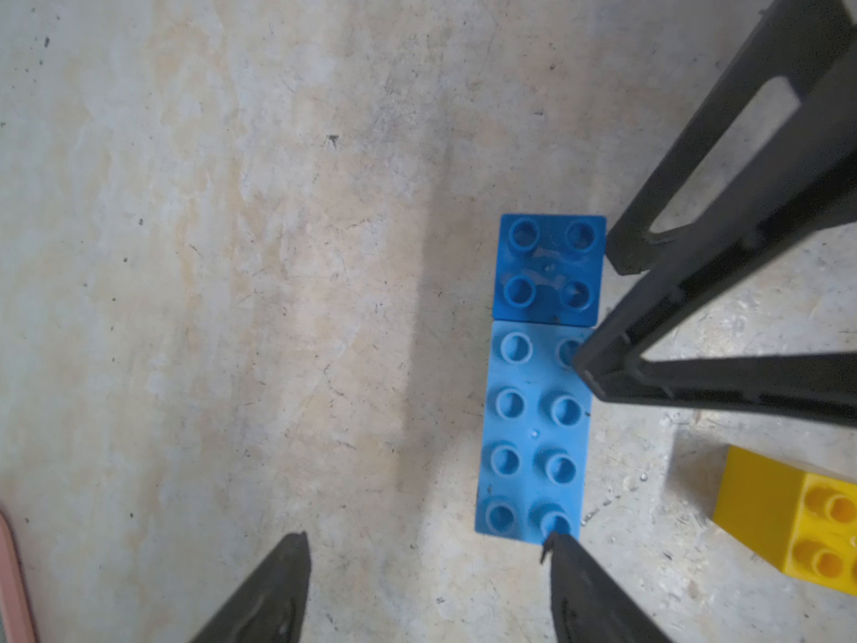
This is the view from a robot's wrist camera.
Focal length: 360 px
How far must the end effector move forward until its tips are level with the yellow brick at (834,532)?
1.1 cm
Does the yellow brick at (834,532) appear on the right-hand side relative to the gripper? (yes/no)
Yes
